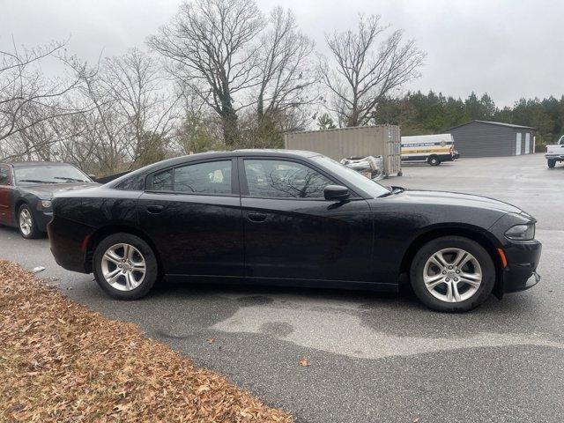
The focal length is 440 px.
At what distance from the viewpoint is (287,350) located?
340 centimetres

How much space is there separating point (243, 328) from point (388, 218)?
163 cm

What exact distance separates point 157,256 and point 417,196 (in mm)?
2740

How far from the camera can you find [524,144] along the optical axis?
55.0 meters

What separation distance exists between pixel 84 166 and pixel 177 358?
16.5 m

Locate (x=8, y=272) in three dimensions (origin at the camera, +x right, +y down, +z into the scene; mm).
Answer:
(-3498, 783, 5598)

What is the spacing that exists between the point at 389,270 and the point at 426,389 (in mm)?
1403

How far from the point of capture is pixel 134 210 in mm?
4492

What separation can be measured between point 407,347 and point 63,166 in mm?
8782

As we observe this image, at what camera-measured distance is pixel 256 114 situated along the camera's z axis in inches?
1212

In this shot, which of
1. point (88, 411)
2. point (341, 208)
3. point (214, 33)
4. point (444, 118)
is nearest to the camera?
point (88, 411)

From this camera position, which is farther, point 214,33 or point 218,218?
point 214,33

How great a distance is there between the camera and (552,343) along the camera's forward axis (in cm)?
336

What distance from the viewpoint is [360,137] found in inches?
885

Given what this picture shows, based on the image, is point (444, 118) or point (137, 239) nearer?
point (137, 239)

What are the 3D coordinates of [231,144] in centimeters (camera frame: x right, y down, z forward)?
(-281, -374, 2427)

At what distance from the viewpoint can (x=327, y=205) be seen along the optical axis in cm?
414

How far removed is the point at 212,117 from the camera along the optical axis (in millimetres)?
26547

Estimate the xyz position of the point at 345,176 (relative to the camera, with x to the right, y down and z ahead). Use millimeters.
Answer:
(638, -348, 4375)

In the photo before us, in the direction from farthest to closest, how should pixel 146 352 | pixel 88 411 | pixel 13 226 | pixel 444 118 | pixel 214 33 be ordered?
pixel 444 118, pixel 214 33, pixel 13 226, pixel 146 352, pixel 88 411

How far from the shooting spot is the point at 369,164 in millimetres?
19469

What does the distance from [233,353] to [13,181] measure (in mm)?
7655

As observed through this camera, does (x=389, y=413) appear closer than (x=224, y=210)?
Yes
